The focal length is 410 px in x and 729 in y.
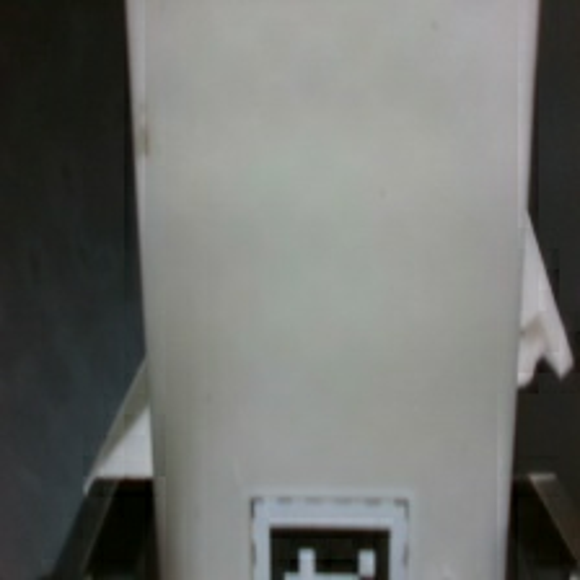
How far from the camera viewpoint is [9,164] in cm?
23.7

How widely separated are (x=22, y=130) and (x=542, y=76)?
289mm

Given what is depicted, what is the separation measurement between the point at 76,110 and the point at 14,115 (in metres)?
0.037

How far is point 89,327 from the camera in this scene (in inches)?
9.91

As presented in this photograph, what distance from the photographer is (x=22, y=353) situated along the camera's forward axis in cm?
25.6

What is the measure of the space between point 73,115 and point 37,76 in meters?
0.022

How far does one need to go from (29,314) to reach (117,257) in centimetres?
6.1

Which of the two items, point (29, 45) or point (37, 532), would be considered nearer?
point (29, 45)

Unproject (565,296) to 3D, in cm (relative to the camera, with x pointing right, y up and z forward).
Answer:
(15.8, -0.4, 23.8)

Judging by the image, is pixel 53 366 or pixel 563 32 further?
pixel 53 366

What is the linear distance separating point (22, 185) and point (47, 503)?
4.72 inches

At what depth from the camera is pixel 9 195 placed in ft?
0.786

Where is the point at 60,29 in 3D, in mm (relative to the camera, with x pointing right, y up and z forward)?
(-128, 79, 224)

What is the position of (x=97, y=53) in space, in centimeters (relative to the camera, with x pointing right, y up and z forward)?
(-10.8, 7.2, 22.6)

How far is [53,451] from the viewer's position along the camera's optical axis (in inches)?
10.50

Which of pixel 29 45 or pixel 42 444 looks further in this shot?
pixel 42 444

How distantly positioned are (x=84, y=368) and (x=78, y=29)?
11.3 centimetres

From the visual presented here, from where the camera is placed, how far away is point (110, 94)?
0.229 m

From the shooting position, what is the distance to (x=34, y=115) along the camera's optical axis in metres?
0.232

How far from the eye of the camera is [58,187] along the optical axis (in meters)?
0.238

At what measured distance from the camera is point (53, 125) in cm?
23.3
